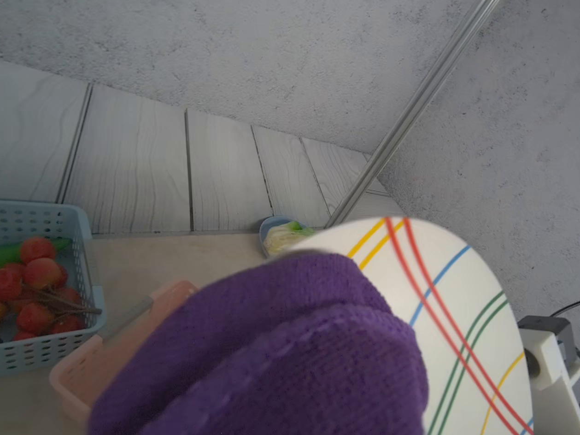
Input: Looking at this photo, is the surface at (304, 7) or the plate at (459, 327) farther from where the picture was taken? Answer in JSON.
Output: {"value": "surface at (304, 7)"}
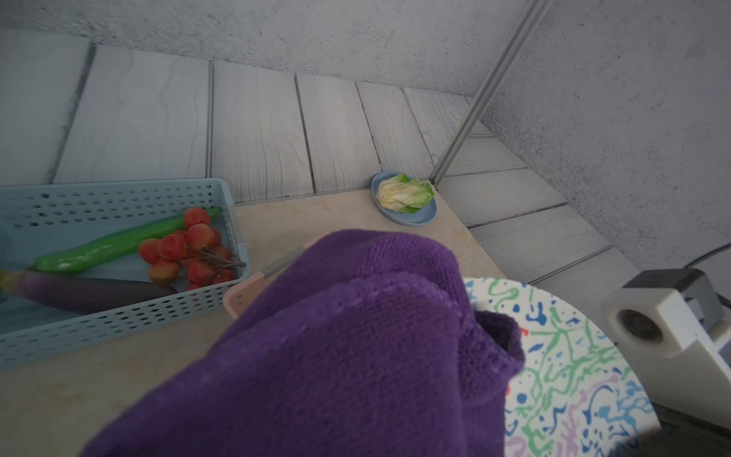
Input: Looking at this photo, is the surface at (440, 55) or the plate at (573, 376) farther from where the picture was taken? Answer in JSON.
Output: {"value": "surface at (440, 55)"}
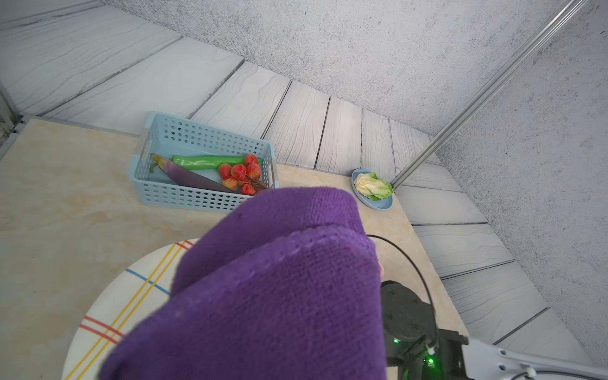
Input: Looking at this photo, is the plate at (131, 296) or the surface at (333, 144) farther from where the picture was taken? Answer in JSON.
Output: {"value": "surface at (333, 144)"}
